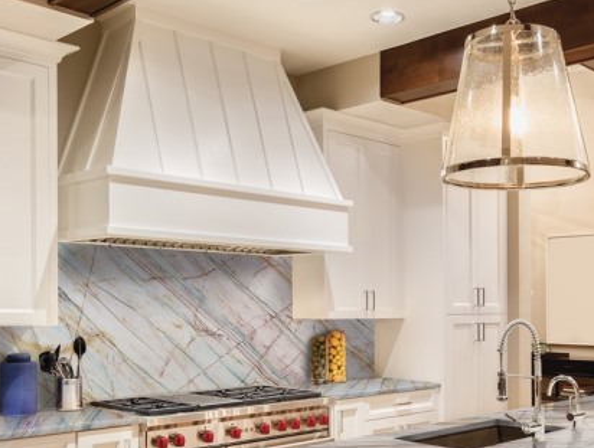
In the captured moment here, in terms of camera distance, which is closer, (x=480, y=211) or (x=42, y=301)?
(x=42, y=301)

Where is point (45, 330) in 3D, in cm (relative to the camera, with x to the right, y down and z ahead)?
(-124, 53, 393)

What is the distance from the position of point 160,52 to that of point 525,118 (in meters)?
2.46

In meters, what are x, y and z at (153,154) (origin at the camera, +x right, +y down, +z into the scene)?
(-0.67, -0.32, 3.78)

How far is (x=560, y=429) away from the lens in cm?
304

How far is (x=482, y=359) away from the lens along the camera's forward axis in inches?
210

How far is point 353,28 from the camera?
434 cm

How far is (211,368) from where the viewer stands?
4524 mm

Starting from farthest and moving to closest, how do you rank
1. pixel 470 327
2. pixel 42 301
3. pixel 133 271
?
pixel 470 327 → pixel 133 271 → pixel 42 301

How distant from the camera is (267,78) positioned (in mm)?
4565

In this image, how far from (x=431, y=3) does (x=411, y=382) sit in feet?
7.77

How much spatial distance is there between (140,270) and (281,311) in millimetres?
1047

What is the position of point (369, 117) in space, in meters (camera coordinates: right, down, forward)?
(0.47, -0.68, 5.09)

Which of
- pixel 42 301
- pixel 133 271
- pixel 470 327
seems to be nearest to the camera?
pixel 42 301

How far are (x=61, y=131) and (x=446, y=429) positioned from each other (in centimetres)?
242

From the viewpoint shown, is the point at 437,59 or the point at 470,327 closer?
the point at 437,59

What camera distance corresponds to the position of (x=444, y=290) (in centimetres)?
508

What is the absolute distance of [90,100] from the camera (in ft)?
13.3

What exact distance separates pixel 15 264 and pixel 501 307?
3373mm

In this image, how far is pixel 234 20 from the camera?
4.23 meters

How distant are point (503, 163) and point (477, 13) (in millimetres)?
2295

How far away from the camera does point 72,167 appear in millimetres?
3831

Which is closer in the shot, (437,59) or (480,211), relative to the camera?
(437,59)
